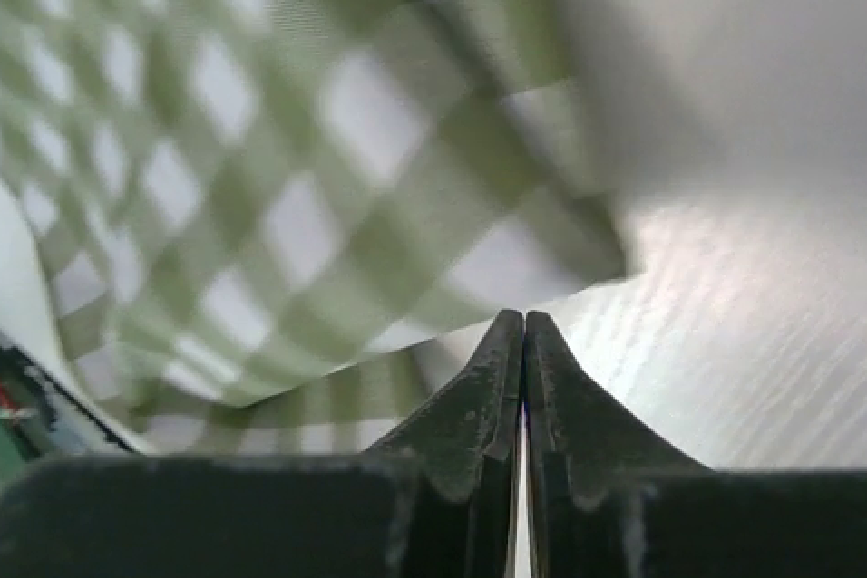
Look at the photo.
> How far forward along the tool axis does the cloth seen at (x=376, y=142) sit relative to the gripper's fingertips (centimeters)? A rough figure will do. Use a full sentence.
The remaining forward travel before the fingers are even with the cloth seen at (x=376, y=142) is 4 cm.
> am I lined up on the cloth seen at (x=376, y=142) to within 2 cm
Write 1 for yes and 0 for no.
0
